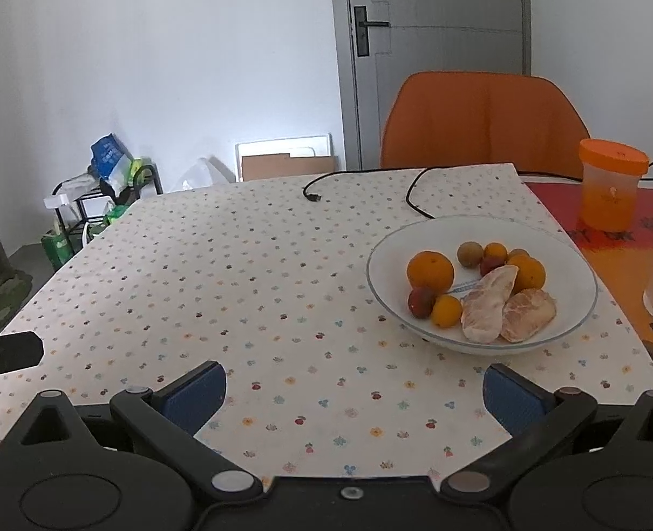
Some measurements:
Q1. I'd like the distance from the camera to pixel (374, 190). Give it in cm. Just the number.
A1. 60.3

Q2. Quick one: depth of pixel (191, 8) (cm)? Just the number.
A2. 153.8

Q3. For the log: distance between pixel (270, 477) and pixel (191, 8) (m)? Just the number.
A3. 1.967

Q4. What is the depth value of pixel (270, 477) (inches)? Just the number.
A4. 8.9

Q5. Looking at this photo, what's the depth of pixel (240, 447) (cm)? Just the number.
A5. 24.7

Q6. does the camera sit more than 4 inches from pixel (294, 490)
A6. no

